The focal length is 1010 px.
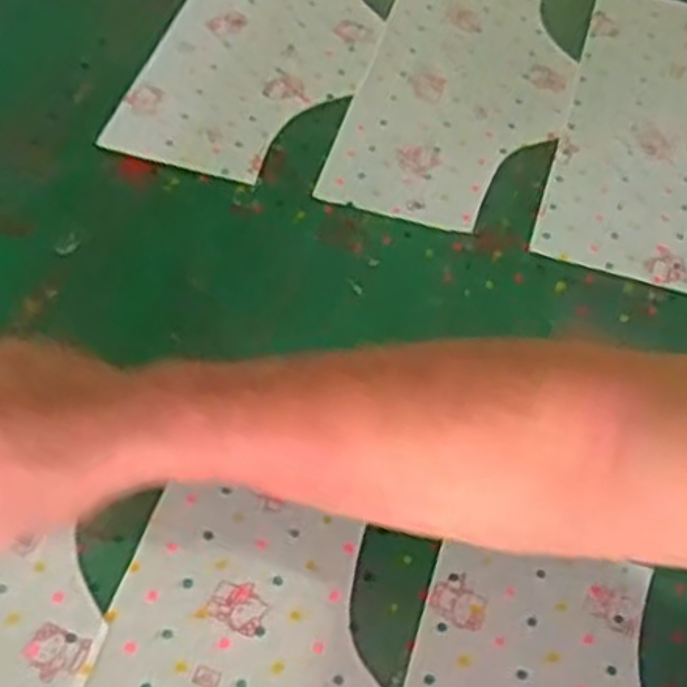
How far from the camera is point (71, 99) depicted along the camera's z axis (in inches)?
31.27

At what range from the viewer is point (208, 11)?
843 millimetres

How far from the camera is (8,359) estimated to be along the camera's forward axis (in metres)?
0.512

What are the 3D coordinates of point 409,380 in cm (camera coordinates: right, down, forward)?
(3.1, 1.6, 46.4)

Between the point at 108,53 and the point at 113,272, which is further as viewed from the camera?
the point at 108,53

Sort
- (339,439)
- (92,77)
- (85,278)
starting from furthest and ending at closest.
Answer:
1. (92,77)
2. (85,278)
3. (339,439)

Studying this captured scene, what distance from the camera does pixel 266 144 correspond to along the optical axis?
2.521 feet

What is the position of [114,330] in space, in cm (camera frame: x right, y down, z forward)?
(-14.7, -0.9, 67.7)

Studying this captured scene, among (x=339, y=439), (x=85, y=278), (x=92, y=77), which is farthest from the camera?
(x=92, y=77)

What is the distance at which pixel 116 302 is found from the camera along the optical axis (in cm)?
68.8

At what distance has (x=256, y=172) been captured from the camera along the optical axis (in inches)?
29.56

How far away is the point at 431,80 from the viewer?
812 mm

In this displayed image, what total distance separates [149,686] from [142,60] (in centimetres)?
49.1

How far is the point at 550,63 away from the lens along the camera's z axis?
0.833 meters

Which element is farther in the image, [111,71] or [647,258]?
[111,71]

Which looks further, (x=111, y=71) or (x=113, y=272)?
(x=111, y=71)

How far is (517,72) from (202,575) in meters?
0.485

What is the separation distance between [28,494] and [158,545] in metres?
0.120

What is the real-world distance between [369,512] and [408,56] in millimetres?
462

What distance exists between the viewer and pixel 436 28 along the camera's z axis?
0.845m

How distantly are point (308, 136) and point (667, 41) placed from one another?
33.2cm

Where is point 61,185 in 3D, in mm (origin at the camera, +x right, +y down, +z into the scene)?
(-201, -115, 747)

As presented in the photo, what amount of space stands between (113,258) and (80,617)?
24.7 cm
